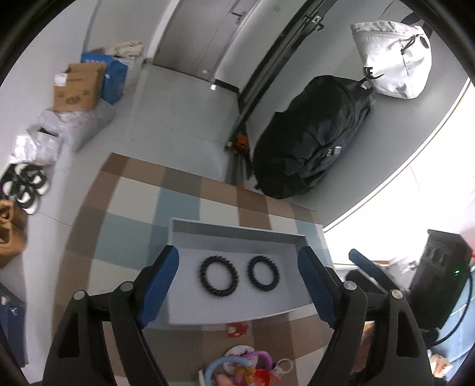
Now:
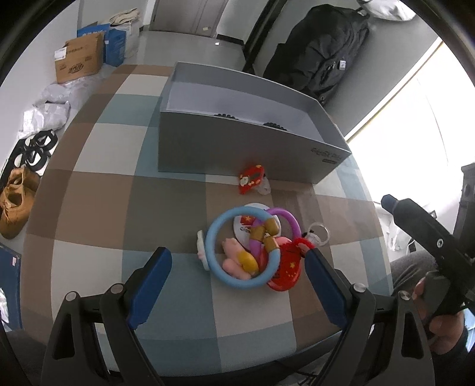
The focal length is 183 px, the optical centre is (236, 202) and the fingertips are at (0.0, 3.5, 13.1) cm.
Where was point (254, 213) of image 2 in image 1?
[238, 361]
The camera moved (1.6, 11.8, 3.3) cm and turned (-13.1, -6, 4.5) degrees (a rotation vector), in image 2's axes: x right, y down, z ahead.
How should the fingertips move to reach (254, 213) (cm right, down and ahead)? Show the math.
Same point in image 1: (238, 361)
Lens distortion: too large to triangulate
Depth by eye ≈ 13.3 cm
Right of the camera = (x - centre x) · depth / focal length = (254 - 236) · 13.3 / 183 = 1.3 cm
Down from the camera = (y - centre y) · depth / focal length = (213 - 202) · 13.3 / 183 = 0.8 cm
Offset = (right, down, depth) - fingertips = (1.3, 0.8, 13.3) - (0.0, 3.5, 13.1) = (1.3, -2.7, 0.2) cm
Between the fingers? no
